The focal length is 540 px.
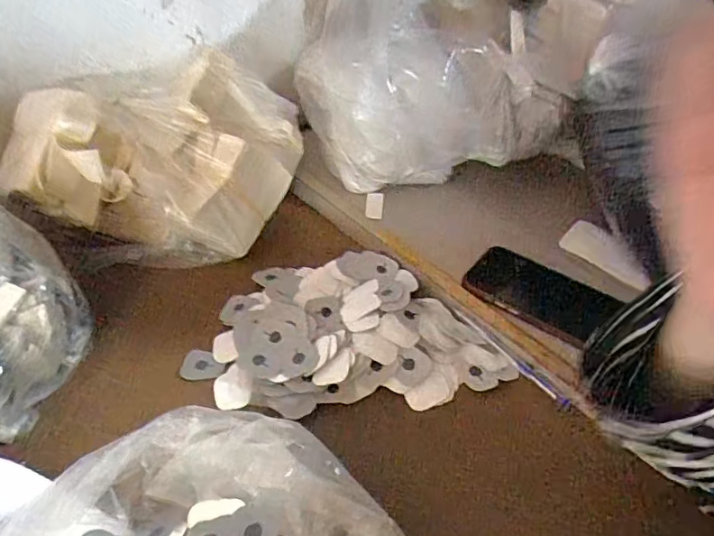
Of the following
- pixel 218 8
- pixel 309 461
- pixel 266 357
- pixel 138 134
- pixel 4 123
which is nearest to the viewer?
pixel 309 461

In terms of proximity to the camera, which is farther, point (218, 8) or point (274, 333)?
point (218, 8)

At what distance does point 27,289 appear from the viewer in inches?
15.66

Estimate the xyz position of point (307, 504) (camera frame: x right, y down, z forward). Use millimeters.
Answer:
(-28, 134, 301)

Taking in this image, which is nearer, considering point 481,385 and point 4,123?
point 481,385

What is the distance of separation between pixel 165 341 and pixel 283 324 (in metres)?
0.114

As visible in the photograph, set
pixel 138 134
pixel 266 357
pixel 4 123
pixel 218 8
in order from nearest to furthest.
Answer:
pixel 266 357 < pixel 138 134 < pixel 4 123 < pixel 218 8

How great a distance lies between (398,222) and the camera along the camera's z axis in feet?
2.291

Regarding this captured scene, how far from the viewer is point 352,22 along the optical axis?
0.703m

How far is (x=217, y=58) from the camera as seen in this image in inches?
22.37

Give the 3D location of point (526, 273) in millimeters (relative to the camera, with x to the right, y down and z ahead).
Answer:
(172, 6, 554)

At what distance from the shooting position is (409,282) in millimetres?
546

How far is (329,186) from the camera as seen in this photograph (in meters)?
0.684

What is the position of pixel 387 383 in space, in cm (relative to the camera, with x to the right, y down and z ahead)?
(2.6, 10.0, 46.6)

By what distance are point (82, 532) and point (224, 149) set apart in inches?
14.42

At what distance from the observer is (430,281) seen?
0.559 meters

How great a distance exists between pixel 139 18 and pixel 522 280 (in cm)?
51.5

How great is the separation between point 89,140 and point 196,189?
0.113 metres

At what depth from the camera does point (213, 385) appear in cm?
47.4

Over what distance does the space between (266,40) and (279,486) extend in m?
0.637

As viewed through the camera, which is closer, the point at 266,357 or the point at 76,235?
the point at 266,357

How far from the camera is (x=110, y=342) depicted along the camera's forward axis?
1.595ft

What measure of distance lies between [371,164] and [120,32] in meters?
0.320
